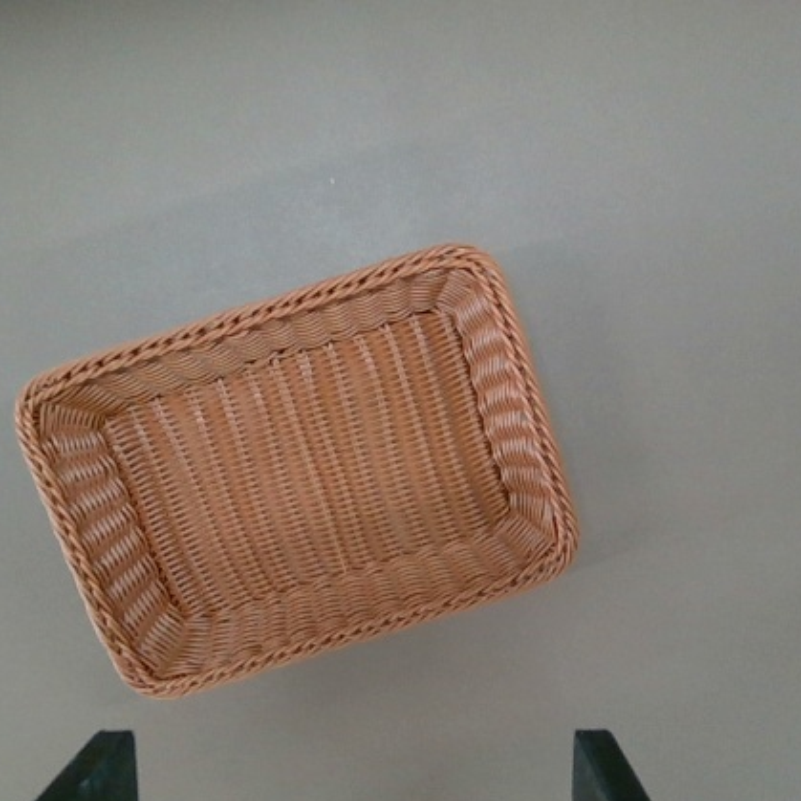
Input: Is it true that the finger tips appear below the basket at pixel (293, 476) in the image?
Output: yes
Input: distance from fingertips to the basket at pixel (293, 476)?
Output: 40.7 centimeters
